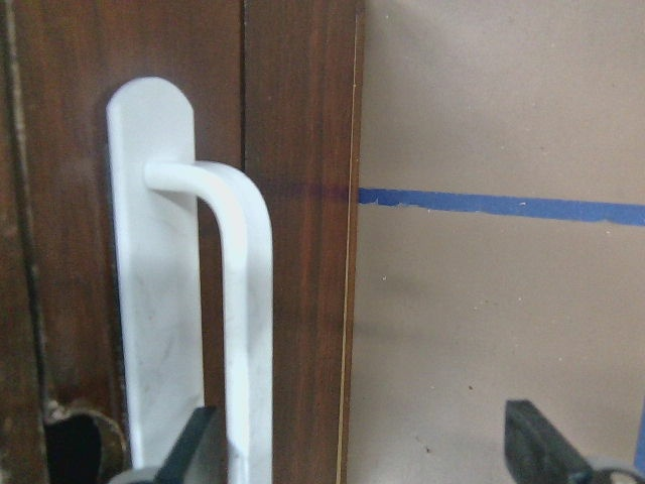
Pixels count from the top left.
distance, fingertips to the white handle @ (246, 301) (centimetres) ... 6.9
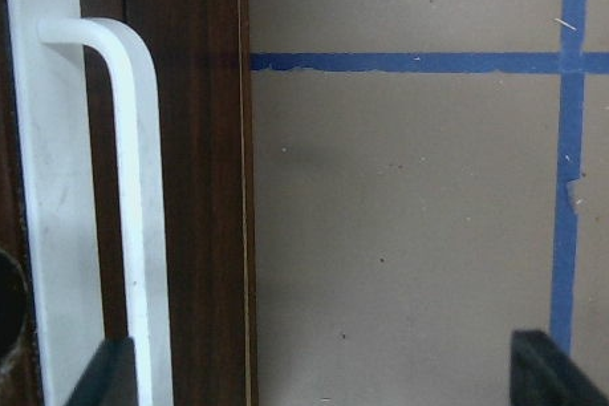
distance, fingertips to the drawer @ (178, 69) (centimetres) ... 14.0
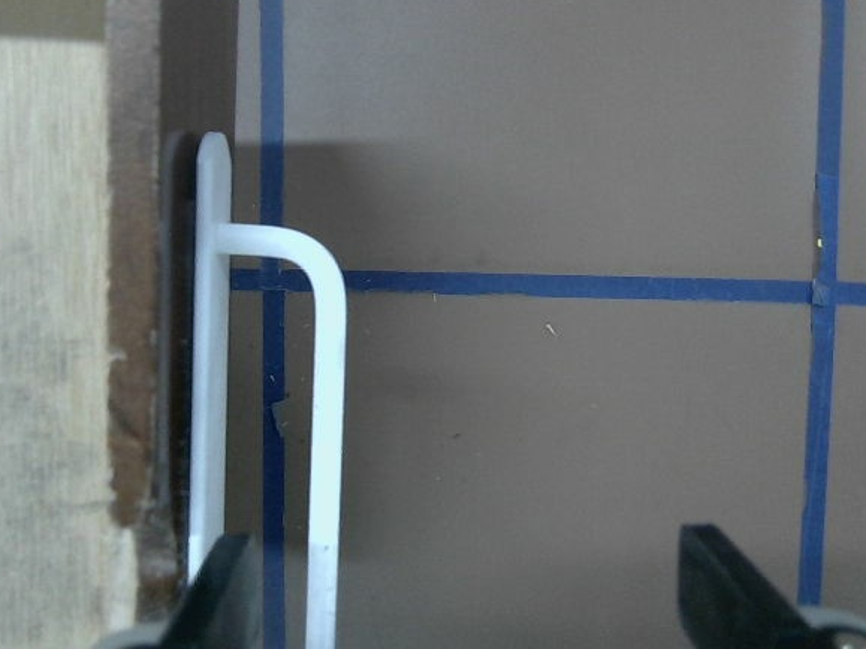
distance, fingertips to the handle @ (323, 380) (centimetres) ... 5.3
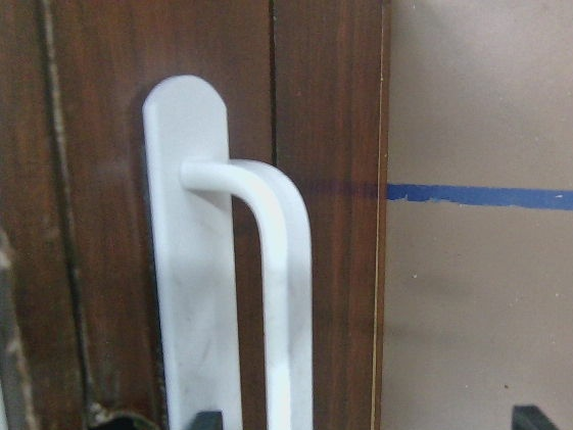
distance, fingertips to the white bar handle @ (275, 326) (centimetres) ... 6.1
